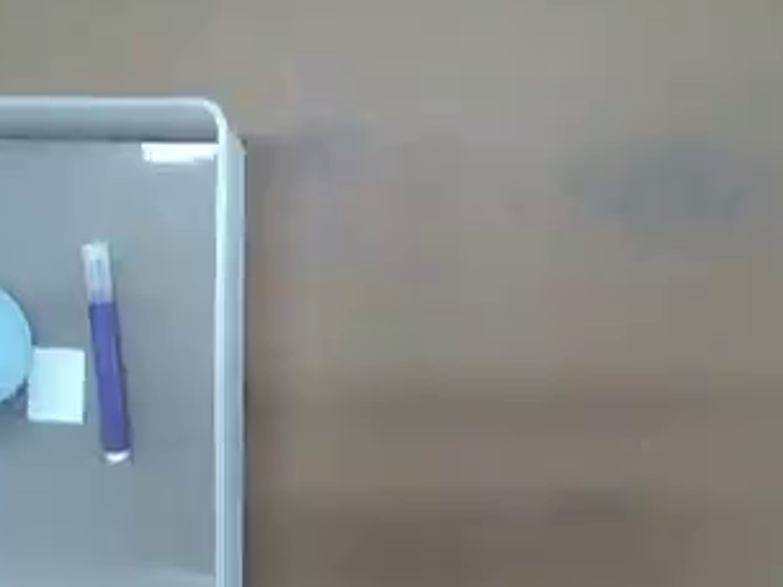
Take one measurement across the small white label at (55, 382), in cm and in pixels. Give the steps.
True size ≈ 4.6 cm
Endpoints: (55, 348), (55, 423)
Size in pixels = 423 − 348 = 75 px
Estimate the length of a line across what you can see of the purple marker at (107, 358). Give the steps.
True size ≈ 13.5 cm
Endpoints: (97, 242), (117, 462)
Size in pixels = √((117 − 97)² + (462 − 242)²) = 221 px
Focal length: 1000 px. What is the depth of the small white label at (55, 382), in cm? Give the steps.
Distance = focal length × true size ÷ size in pixels = 1000 × 4.6 ÷ 75 = 61.3 cm
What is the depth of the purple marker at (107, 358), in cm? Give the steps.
Distance = focal length × true size ÷ size in pixels = 1000 × 13.5 ÷ 221 = 61.1 cm
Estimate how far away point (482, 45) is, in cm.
57.7
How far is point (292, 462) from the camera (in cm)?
61.7
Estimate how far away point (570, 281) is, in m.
0.60
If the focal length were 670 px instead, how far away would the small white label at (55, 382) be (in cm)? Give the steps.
Distance = focal length × true size ÷ size in pixels = 670 × 4.6 ÷ 75 = 41.1 cm
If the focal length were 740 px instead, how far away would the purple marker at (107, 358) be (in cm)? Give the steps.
Distance = focal length × true size ÷ size in pixels = 740 × 13.5 ÷ 221 = 45.2 cm
